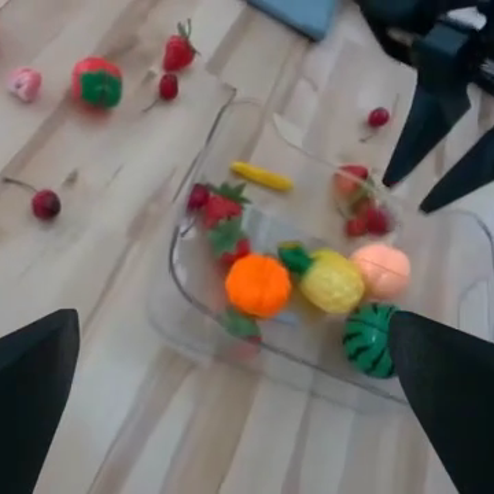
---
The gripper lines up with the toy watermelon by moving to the right.
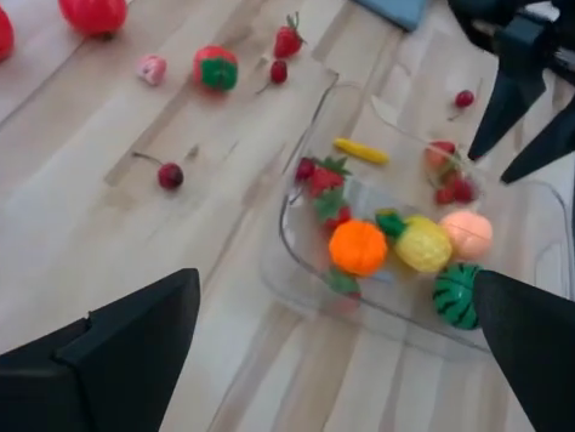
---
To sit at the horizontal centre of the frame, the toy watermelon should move left.
